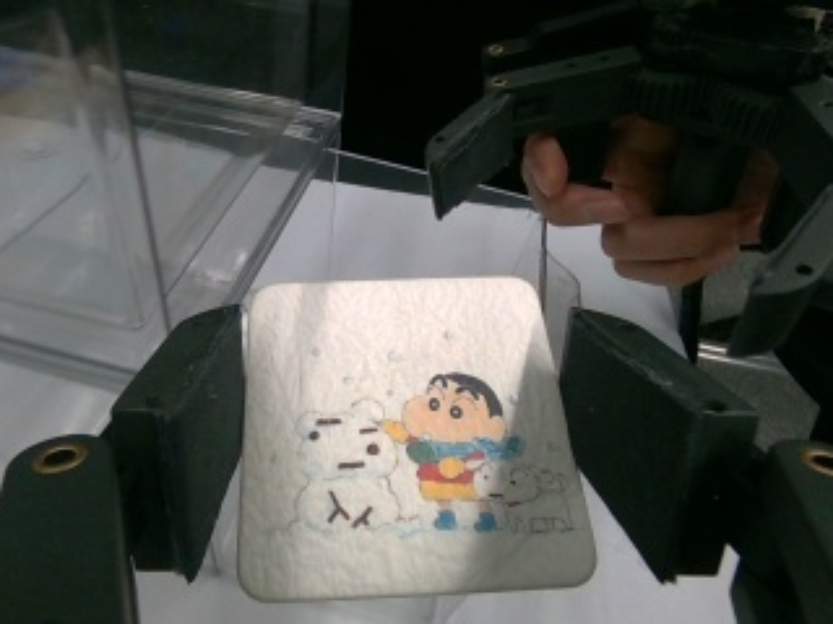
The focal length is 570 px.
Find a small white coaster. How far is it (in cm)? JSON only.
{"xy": [412, 497], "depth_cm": 8.2}
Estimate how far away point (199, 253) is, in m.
0.136
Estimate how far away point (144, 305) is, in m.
0.125
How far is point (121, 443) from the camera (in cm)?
6.5
